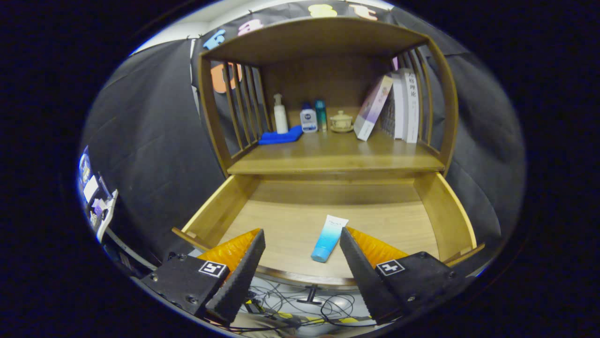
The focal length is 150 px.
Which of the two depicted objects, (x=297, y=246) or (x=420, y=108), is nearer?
(x=297, y=246)

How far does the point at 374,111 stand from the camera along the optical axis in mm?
358

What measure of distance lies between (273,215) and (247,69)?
56.6 cm

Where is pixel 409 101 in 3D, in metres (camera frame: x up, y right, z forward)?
(0.222, 0.295, 0.296)

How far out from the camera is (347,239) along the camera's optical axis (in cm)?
12.0

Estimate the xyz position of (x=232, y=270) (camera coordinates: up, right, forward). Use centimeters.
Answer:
(-7.4, -4.6, 6.8)

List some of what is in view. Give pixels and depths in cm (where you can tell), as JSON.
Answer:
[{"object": "lidded cup", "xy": [341, 121], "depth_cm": 48.4}, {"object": "countertop", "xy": [337, 157], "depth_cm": 33.7}, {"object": "pulled-out drawer", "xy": [450, 211]}, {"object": "blue tube", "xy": [329, 238], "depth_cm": 24.1}, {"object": "folded blue cloth", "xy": [281, 136], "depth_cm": 49.2}]

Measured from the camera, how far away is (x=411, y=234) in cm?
22.1

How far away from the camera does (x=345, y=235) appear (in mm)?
127

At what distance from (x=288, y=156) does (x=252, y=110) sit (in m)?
0.260

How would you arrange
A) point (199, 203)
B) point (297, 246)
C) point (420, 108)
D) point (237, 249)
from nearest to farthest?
point (237, 249) < point (297, 246) < point (420, 108) < point (199, 203)

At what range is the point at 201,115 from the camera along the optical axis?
0.902 m

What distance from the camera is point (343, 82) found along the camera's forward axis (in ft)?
1.520

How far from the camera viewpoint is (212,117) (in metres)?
0.288

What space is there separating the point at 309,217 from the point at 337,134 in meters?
0.344

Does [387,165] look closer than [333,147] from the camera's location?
Yes

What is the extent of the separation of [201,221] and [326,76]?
646mm

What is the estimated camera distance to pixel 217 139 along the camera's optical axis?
0.316 m
